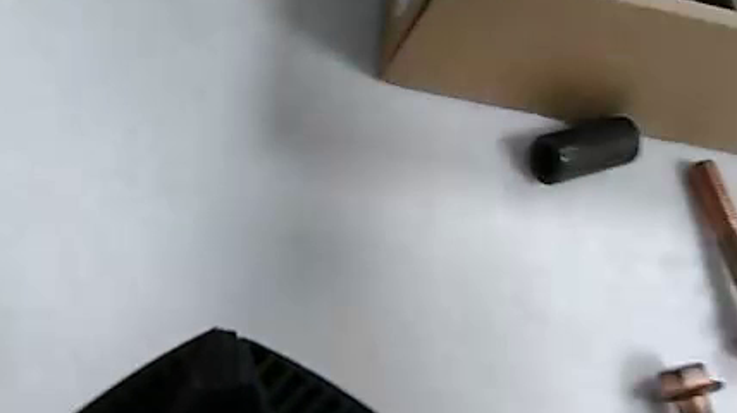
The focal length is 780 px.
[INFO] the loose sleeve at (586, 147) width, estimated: 0.02 m
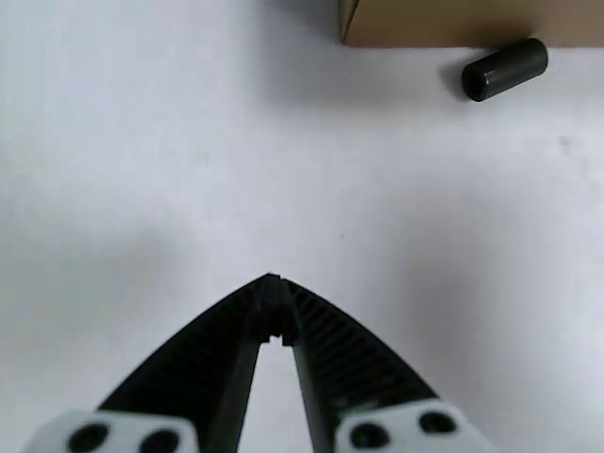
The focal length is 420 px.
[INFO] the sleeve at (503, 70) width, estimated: 0.02 m
